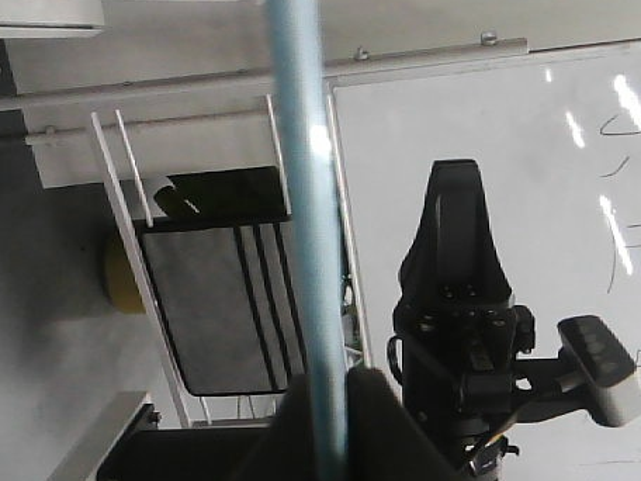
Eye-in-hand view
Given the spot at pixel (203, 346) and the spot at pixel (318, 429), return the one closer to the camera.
The spot at pixel (318, 429).
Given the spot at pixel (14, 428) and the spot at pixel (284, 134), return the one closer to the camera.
The spot at pixel (284, 134).
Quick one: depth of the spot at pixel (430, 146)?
107.9cm.
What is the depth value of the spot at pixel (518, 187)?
108.5cm.
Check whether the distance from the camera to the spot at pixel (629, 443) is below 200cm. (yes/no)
Yes.
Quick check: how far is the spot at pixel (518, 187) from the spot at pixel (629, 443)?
52.4cm.
